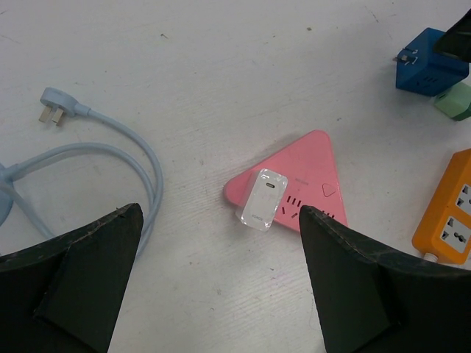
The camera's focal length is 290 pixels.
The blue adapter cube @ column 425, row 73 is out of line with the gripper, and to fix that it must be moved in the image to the left.
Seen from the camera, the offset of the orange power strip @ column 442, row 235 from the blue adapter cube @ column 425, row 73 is 0.2 in to the right, 8.1 in down and 0.8 in back.
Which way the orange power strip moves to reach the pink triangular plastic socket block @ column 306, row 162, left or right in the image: left.
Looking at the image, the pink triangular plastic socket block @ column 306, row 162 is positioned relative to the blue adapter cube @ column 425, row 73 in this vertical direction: down.
